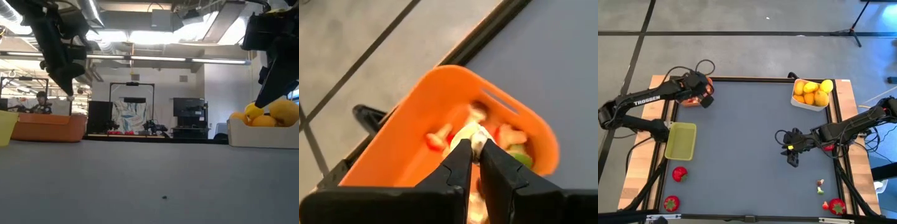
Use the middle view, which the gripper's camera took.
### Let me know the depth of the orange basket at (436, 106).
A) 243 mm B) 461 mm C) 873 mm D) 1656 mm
A

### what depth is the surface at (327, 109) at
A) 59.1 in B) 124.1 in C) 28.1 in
A

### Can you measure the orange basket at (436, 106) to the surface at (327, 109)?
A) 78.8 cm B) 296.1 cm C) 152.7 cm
C

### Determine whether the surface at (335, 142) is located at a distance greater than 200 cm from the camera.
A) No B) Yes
A

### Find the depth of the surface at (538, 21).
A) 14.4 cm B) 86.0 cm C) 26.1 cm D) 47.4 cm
C

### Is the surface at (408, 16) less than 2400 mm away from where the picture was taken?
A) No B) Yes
B

